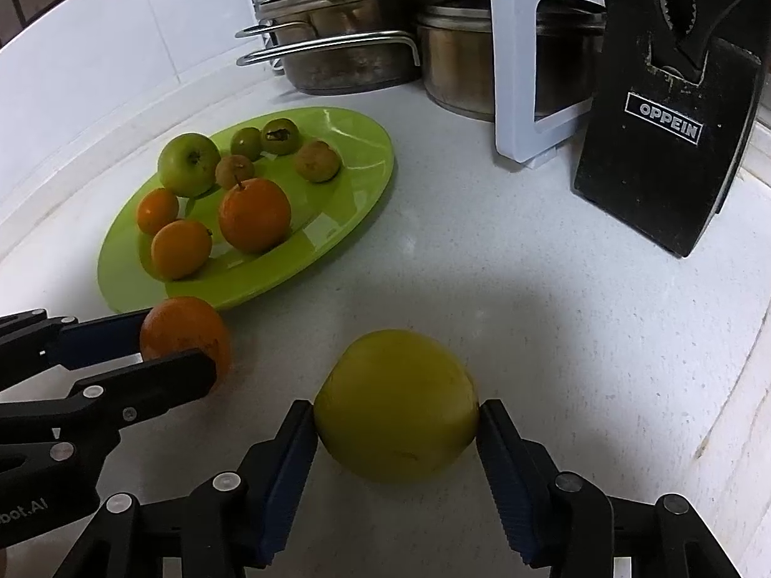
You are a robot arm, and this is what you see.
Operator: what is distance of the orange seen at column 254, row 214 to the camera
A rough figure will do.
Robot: 0.19 m
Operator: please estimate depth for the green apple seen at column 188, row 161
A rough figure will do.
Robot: 0.23 m
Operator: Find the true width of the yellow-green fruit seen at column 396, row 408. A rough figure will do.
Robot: 0.04 m
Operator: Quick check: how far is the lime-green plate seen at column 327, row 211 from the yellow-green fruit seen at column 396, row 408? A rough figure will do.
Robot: 0.14 m
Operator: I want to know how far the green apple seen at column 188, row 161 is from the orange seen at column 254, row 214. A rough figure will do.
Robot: 0.10 m
